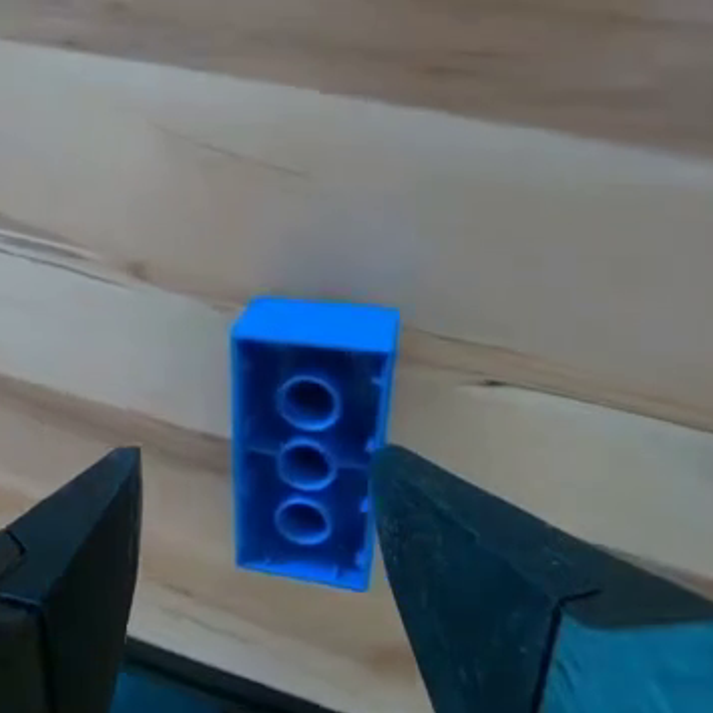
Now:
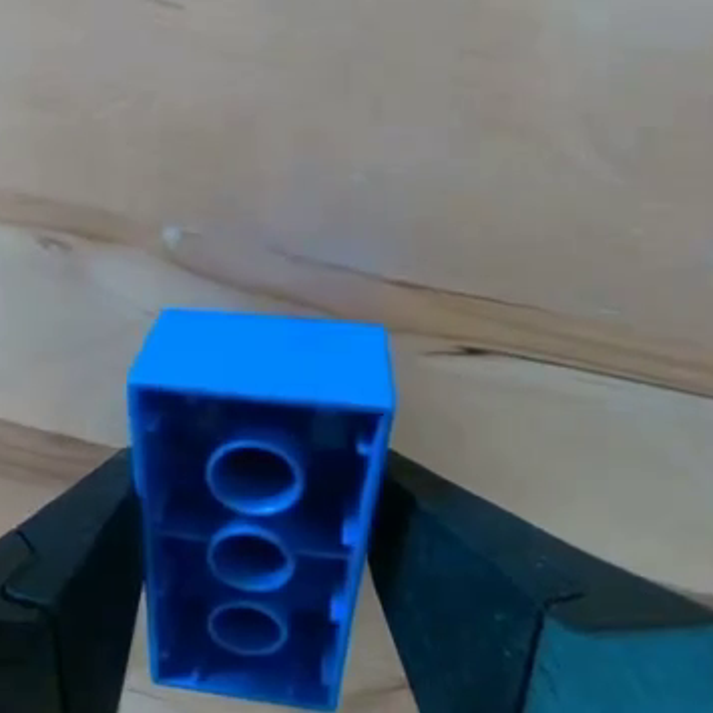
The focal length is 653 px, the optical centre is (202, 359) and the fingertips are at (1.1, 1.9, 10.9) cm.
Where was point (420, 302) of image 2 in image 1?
[456, 349]
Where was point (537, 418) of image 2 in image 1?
[543, 431]
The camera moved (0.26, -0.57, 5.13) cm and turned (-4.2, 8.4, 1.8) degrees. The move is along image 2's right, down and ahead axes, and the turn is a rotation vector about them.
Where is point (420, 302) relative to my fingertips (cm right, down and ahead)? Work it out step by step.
Match in image 1: (456, 349)
Lens distortion: small
With the camera's turn undone = (456, 349) rotated by (4.2, -8.4, -1.8) degrees = (351, 296)
Parallax in x = 351 - 420 = -69 px
Pixels from centre = 351 - 202 = 149 px
Depth = (focal length * move right - pixels from centre * move ahead) / parallax = (653 * 0.26 - 149 * 5.13) / (-69) = (169.78 - 764.37) / (-69) = -594.59 / (-69) = 8.6 cm
Right of the camera = (x - centre x) * depth / focal length = (420 - 202) * 8.6 / 653 = 2.9 cm
Down from the camera = (y - centre y) * depth / focal length = (302 - 359) * 8.6 / 653 = -0.8 cm
Offset = (right, down, depth) - fingertips = (2.9, -0.8, 8.6) - (1.1, 1.9, 10.9) = (1.8, -2.7, -2.3) cm
Between the fingers? no
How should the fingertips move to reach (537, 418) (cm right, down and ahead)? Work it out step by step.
Match in image 1: (543, 431)
Lens distortion: small
With the camera's turn undone = (543, 431) rotated by (4.2, -8.4, -1.8) degrees = (429, 371)
Parallax in x = 429 - 537 = -108 px
Pixels from centre = 429 - 202 = 227 px
Depth = (focal length * move right - pixels from centre * move ahead) / parallax = (653 * 0.26 - 227 * 5.13) / (-108) = (169.78 - 1164.51) / (-108) = -994.73 / (-108) = 9.2 cm
Right of the camera = (x - centre x) * depth / focal length = (537 - 202) * 9.2 / 653 = 4.7 cm
Down from the camera = (y - centre y) * depth / focal length = (418 - 359) * 9.2 / 653 = 0.8 cm
Offset = (right, down, depth) - fingertips = (4.7, 0.8, 9.2) - (1.1, 1.9, 10.9) = (3.6, -1.1, -1.7) cm
Between the fingers? maybe
